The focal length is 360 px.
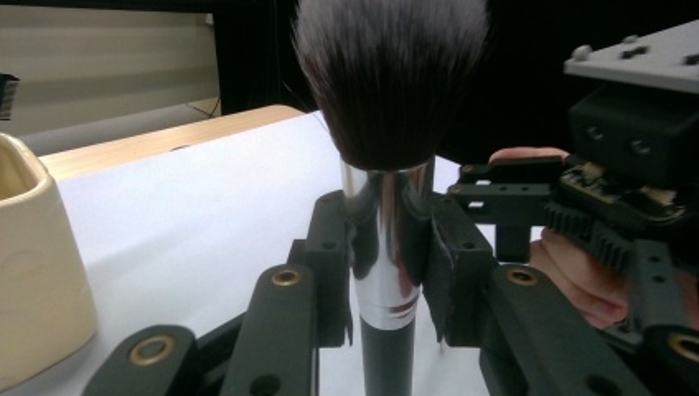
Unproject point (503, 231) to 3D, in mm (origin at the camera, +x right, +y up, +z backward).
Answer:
(81, -18, -188)

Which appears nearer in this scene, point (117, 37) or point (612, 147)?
point (612, 147)

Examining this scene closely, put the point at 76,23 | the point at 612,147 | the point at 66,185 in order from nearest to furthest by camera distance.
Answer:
the point at 612,147
the point at 66,185
the point at 76,23

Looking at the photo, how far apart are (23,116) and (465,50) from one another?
5.212 feet

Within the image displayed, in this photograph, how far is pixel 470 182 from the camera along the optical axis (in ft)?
0.652

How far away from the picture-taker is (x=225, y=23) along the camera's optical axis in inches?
48.22

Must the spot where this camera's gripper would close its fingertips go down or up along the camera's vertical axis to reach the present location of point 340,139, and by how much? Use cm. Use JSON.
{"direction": "up", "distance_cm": 2.0}

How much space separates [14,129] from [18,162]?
4.537ft

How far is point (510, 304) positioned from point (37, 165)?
0.208m

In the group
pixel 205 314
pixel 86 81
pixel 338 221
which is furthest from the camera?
pixel 86 81

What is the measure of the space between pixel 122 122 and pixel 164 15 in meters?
0.468

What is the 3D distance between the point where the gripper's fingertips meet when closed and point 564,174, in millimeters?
109

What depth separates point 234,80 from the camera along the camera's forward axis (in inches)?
53.44

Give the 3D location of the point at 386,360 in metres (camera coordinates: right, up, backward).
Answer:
(0.011, -0.050, -0.109)

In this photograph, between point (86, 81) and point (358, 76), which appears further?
point (86, 81)

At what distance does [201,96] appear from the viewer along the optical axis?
1.752m

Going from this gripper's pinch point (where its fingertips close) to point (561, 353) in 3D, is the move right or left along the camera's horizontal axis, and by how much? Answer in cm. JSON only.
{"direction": "right", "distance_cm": 2.1}

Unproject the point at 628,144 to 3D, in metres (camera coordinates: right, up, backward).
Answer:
(0.113, 0.022, -0.144)

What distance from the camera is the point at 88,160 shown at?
0.407 meters

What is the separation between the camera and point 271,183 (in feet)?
1.292

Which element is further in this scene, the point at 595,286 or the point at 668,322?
the point at 595,286

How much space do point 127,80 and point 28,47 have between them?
12.57 inches

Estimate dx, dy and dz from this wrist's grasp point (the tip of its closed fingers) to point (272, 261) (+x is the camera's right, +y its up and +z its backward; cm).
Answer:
(-7.3, -4.4, -18.0)

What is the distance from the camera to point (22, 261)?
15.7 cm

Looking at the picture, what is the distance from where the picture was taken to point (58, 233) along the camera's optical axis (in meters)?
0.167

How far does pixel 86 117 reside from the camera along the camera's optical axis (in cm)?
134.3

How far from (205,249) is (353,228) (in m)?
0.239
